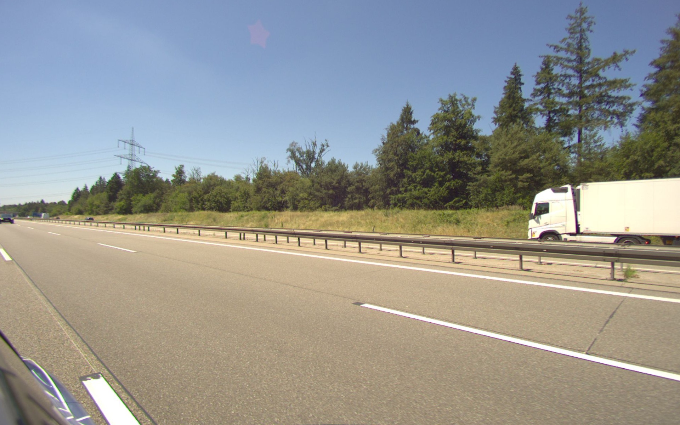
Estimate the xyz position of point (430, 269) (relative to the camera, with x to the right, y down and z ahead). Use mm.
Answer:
(2648, 1565, 9749)

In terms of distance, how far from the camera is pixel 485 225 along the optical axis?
3340cm

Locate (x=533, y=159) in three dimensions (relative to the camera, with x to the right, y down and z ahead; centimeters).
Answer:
(2604, -664, 4625)

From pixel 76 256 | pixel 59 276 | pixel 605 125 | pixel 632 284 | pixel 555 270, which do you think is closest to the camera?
pixel 632 284

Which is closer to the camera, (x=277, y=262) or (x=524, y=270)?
(x=524, y=270)

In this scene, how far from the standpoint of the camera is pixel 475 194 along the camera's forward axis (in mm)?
51089

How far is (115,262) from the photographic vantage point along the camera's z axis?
1137cm

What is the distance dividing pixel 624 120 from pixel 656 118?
22.7ft

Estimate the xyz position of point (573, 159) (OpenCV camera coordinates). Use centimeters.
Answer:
(3138, -654, 4632)

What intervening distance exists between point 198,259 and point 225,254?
157cm

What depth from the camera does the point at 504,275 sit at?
8.66 m

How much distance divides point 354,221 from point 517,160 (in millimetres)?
23682

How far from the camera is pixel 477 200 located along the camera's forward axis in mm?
49832

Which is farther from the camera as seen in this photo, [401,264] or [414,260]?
[414,260]

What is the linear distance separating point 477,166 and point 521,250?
45076 mm

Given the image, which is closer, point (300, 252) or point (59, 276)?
point (59, 276)

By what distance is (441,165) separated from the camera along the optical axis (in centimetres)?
5273

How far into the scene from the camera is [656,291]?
6838mm

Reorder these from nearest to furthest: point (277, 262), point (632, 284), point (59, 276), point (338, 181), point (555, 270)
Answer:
point (632, 284)
point (59, 276)
point (555, 270)
point (277, 262)
point (338, 181)

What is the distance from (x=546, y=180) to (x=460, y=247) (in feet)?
151

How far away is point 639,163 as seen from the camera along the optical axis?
41738mm

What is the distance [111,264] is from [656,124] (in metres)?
55.1

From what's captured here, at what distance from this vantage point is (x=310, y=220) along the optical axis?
51.4 metres
